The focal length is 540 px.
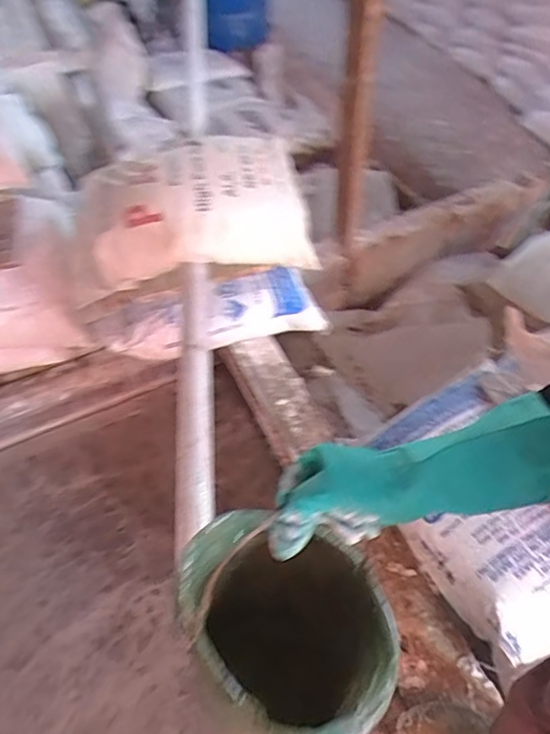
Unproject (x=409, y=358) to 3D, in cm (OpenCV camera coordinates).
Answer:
(44.4, -2.6, 177.8)

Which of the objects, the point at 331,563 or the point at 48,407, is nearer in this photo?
the point at 331,563

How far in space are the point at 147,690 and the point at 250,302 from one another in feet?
3.18

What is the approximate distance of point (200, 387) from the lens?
1.01m

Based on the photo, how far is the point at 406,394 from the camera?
173.8 cm

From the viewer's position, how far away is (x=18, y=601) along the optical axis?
53.40 inches

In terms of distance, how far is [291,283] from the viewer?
4.869 ft

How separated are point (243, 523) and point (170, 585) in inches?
33.07

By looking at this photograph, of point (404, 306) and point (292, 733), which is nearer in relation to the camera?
point (292, 733)

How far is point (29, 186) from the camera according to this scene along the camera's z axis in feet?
5.05

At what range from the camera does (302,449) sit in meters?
1.35

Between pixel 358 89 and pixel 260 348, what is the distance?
26.93 inches

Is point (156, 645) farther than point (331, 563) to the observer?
Yes

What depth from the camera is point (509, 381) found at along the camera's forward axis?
1204 mm

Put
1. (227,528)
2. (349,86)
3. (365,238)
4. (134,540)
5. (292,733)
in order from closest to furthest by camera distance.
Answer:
(292,733) → (227,528) → (349,86) → (134,540) → (365,238)

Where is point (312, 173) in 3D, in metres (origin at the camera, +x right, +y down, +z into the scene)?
(0.151, -0.780, 2.169)

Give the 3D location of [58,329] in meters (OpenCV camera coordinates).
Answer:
(-0.539, -0.093, 1.340)

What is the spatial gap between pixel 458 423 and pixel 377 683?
0.71 metres

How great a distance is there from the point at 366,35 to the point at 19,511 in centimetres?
147.5

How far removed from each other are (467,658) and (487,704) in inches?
3.14

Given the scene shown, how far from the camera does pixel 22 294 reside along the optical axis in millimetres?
1252

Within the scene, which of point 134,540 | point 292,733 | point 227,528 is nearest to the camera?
point 292,733

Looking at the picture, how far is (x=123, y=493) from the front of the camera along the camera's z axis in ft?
4.93
